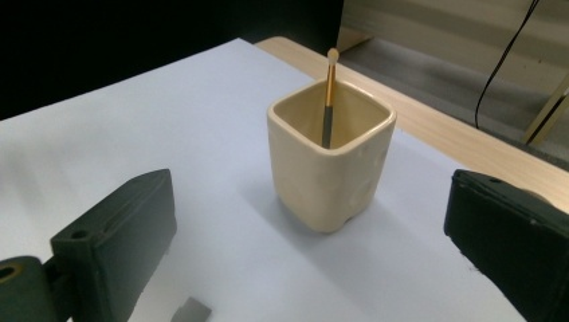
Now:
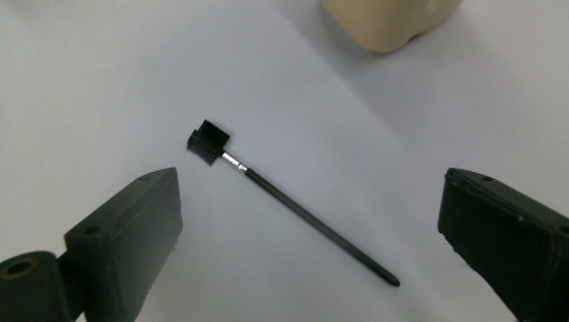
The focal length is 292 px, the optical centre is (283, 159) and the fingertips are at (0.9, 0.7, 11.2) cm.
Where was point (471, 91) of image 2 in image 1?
[397, 257]
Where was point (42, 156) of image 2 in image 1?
out of view
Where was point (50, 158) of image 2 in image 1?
out of view
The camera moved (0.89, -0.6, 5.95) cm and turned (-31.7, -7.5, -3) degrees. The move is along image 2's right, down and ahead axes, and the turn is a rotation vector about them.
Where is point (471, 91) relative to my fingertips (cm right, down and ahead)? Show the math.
In image 1: (397, 257)
Lens distortion: small
Corrected for the turn = (397, 257) rotated by (31.7, 7.5, 3) degrees = (438, 99)
Shift in x = 438 - 471 = -33 px
Pixels from centre = 438 - 283 = 155 px
Depth = (focal length × move right - pixels from centre × move ahead) / shift = (292 × 0.89 - 155 × 5.95) / (-33) = (259.88 - 922.25) / (-33) = -662.37 / (-33) = 20.1 cm
Right of the camera = (x - centre x) × depth / focal length = (471 - 283) × 20.1 / 292 = 12.9 cm
Down from the camera = (y - centre y) × depth / focal length = (91 - 159) × 20.1 / 292 = -4.7 cm
Offset = (right, down, depth) - fingertips = (12.9, -4.7, 20.1) - (0.9, 0.7, 11.2) = (12.0, -5.4, 8.9) cm
If I closed now, would that point be between the fingertips? no
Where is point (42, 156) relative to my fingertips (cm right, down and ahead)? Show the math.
In image 1: out of view, so can't triangulate
Estimated depth ≈ 22.0 cm
Right of the camera ≈ -18.4 cm
Down from the camera ≈ -0.3 cm
Offset = (right, down, depth) - fingertips = (-18.4, -0.3, 22.0) - (0.9, 0.7, 11.2) = (-19.3, -1.0, 10.8) cm
If I closed now, would that point be between the fingertips? no
